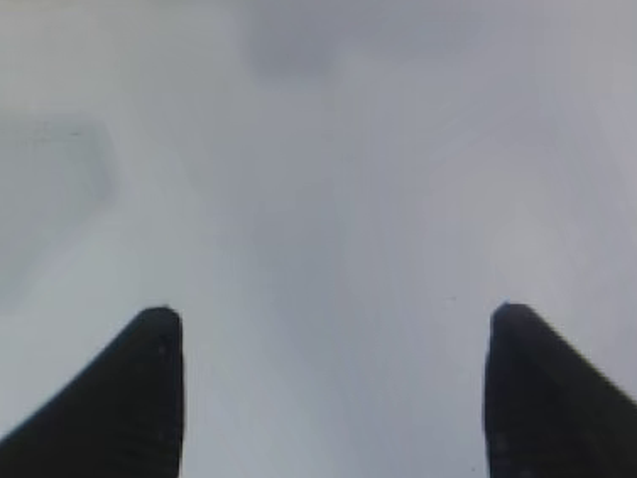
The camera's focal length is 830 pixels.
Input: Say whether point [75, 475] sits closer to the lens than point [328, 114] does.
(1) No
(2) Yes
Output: 2
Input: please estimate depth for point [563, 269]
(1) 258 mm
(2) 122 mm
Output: 1
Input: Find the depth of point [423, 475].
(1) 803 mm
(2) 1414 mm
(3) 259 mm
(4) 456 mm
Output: 3
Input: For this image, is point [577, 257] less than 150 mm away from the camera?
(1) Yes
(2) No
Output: 2
